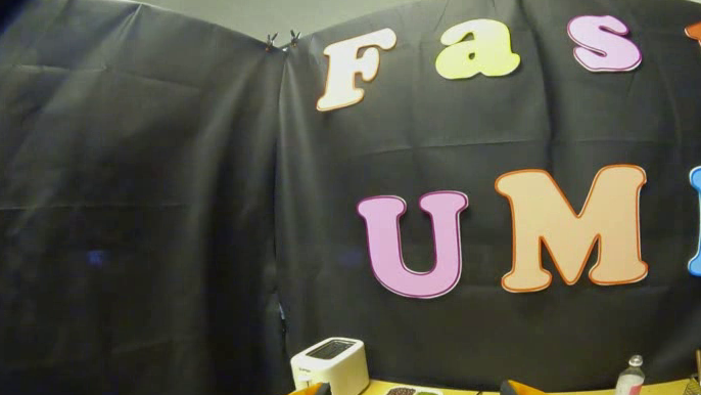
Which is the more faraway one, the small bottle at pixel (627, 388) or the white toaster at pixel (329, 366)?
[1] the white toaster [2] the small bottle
1
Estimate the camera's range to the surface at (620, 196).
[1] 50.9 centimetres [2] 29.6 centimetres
1
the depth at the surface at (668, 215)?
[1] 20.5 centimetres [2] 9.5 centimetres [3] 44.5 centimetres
3
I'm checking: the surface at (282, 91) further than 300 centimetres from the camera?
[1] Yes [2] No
2
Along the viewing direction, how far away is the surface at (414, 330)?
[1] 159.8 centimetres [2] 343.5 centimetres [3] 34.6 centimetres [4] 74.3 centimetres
4
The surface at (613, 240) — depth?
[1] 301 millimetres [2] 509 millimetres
2
